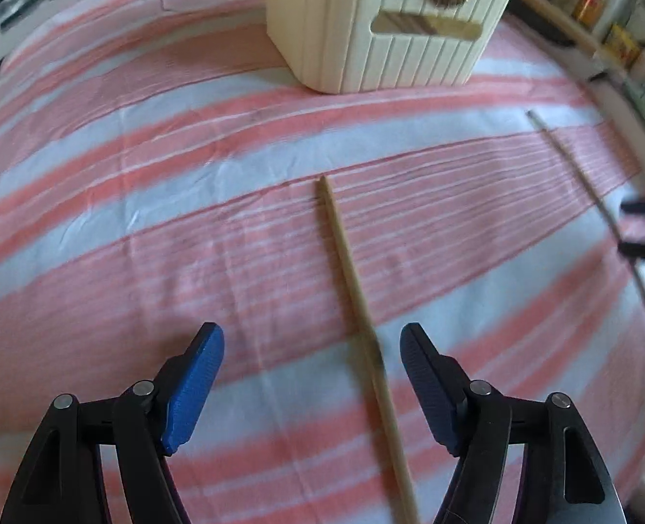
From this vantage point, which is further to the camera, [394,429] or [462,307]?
[462,307]

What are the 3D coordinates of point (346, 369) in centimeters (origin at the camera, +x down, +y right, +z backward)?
(4.6, 1.0, -12.1)

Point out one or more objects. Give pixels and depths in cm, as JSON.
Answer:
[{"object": "striped cloth", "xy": [71, 200], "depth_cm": 13.1}, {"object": "chopstick", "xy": [358, 312], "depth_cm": 13.0}]

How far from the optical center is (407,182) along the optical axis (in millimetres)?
157

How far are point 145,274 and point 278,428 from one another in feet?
0.30

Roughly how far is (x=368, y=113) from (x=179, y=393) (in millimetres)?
180

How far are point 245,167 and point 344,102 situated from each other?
3.17 inches

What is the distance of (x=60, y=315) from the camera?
11.0cm

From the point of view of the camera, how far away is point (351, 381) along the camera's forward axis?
0.393ft

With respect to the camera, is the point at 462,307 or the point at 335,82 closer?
the point at 462,307

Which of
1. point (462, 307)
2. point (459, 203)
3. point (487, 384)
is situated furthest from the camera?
point (459, 203)

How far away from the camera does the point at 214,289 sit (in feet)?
0.41

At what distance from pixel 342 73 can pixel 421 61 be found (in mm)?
61

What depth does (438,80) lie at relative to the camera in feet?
0.62

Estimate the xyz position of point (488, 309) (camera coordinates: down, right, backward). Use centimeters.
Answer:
(2.5, 8.6, -13.7)

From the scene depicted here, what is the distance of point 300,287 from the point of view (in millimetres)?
132

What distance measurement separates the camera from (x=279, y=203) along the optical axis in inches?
5.68

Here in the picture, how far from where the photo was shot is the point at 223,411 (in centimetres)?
10.9
